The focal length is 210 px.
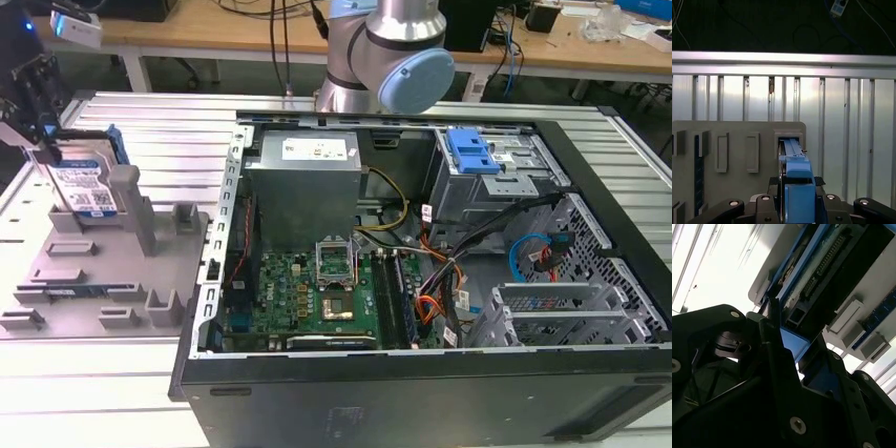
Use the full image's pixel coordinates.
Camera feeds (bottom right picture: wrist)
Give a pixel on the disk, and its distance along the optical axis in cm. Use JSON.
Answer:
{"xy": [837, 265], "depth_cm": 10.6}

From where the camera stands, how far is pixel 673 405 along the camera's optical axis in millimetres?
64

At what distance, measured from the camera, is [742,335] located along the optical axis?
0.355ft

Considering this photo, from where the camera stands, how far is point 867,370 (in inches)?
13.99

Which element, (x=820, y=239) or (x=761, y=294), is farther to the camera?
(x=761, y=294)

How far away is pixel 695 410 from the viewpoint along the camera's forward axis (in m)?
0.06

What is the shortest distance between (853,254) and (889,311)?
188 mm

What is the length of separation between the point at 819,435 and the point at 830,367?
0.05 m

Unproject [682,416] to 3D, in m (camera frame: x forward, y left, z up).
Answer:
(0.061, 0.029, -0.023)

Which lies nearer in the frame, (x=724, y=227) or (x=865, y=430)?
(x=865, y=430)

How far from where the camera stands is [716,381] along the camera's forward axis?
4.298ft

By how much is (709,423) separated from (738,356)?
52 mm

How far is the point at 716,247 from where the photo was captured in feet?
0.83

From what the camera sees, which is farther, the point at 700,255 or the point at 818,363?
the point at 700,255

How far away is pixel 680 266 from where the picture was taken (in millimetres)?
264

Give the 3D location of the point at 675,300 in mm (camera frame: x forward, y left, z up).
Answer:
(286, 149, 49)

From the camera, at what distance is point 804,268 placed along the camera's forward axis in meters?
0.13

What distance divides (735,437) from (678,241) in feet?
0.86
